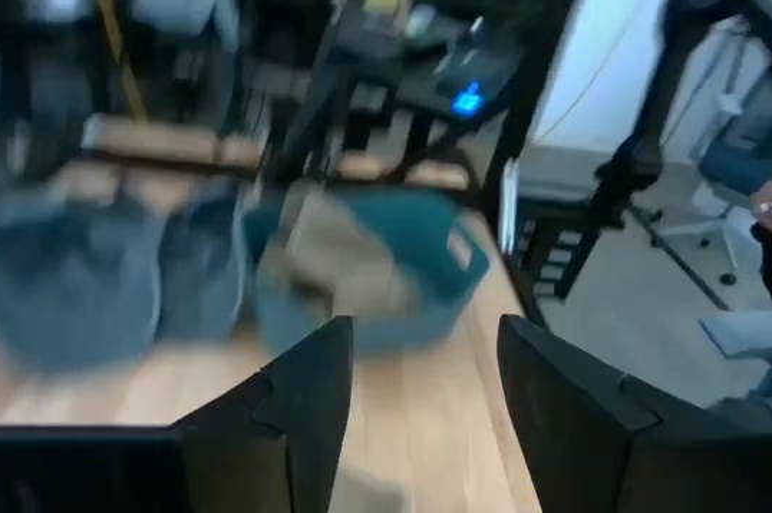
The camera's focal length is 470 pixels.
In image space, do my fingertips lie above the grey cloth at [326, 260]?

No

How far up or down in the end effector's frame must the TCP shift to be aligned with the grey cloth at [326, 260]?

Down by 4.4 inches

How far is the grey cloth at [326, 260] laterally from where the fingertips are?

Left by 2.9 inches

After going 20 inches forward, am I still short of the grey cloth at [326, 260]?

No

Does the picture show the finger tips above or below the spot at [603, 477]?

Above

